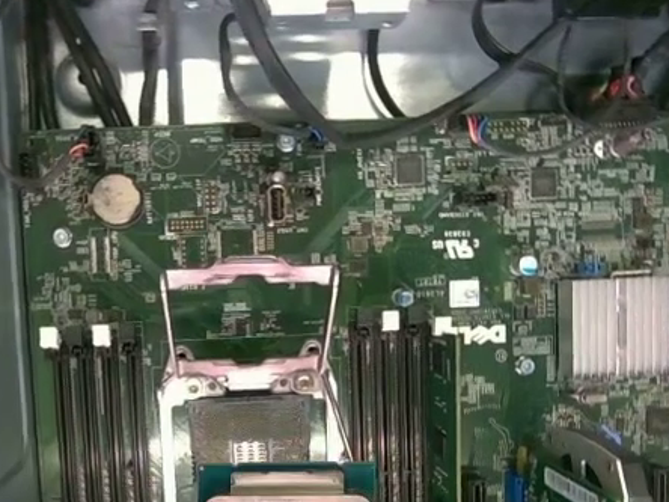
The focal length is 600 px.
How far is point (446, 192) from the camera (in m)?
0.254
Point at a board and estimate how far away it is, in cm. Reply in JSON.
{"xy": [451, 244], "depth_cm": 25.5}
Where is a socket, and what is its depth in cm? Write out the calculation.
Position in the image: (250, 434)
Edges: (190, 437), (310, 423)
Span in pixels = √((310 − 190)² + (437 − 423)²) = 121 px
Real span ≈ 5.1 cm
Distance from the camera = focal length × real span / span in pixels = 600 × 5.1 / 121 = 25.3 cm
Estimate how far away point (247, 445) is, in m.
0.254
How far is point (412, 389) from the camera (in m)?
0.255
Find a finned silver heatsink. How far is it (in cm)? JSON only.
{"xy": [626, 329], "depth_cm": 25.0}
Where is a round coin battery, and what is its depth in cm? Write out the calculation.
Position in the image: (113, 198)
Edges: (97, 181), (135, 219)
Span in pixels = √((135 − 97)² + (219 − 181)²) = 54 px
Real span ≈ 2.2 cm
Distance from the camera = focal length × real span / span in pixels = 600 × 2.2 / 54 = 24.4 cm
